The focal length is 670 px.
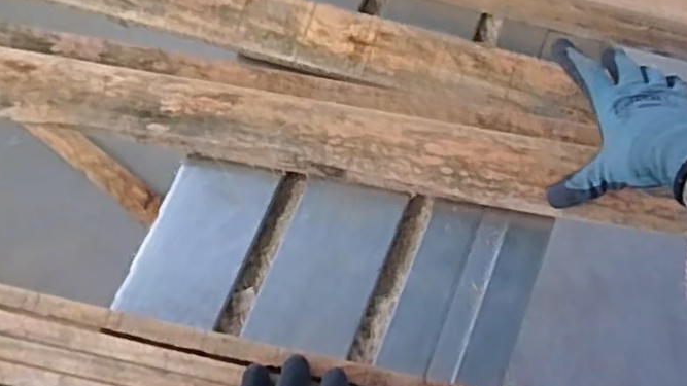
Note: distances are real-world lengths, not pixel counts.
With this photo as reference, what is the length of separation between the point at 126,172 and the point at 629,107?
1158 millimetres

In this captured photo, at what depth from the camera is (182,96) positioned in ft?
1.933

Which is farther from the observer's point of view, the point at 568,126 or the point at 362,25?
the point at 362,25

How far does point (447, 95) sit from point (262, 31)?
0.565 ft

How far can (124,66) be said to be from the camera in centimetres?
61.8

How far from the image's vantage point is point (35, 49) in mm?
635

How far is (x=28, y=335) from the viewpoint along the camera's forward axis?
0.516 metres

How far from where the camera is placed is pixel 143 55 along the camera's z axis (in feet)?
2.030

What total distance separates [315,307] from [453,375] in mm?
122

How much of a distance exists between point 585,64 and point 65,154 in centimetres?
120.6

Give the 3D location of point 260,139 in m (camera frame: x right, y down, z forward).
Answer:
(-0.063, -0.043, 0.573)

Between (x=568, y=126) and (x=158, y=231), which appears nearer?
(x=568, y=126)

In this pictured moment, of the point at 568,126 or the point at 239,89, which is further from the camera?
the point at 239,89

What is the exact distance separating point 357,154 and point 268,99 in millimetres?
85

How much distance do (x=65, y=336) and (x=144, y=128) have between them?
0.178 meters

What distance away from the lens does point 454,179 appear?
0.535m

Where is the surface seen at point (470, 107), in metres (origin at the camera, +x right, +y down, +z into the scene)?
(0.107, -0.071, 0.554)

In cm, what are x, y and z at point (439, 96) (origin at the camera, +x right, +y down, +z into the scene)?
(8.4, -8.2, 57.0)

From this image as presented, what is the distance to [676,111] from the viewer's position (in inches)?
18.31

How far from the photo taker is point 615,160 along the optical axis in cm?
46.1

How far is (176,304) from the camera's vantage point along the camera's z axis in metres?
0.567
